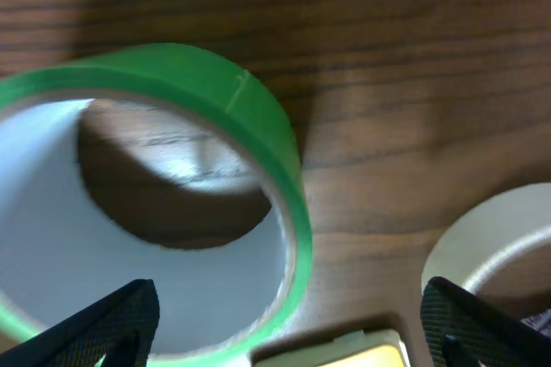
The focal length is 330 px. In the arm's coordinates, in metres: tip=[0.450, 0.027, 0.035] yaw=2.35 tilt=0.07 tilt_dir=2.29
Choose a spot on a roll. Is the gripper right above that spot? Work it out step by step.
Roll: pixel (51, 256)
Going straight down, the gripper lands at: (287, 303)
Error right in the image ≈ -0.073 m
Error up in the image ≈ 0.007 m
Image right, in the arm's axes = (cos(yaw), sin(yaw)) = (cos(2.35), sin(2.35)) = (-0.703, 0.711)
Image up, in the arm's axes = (-sin(yaw), cos(yaw)) = (-0.711, -0.703)
Move = error right × image right + error up × image up = -0.073 × (-0.703, 0.711) + 0.007 × (-0.711, -0.703) = (0.046, -0.057) m
New position = tip + move = (0.450, 0.027) + (0.046, -0.057) = (0.496, -0.030) m
Distance to move = √(0.046² + (-0.057)²) = 0.073 m
Lined up (within 0.02 m)? 0.073 ≥ 0.02, so no
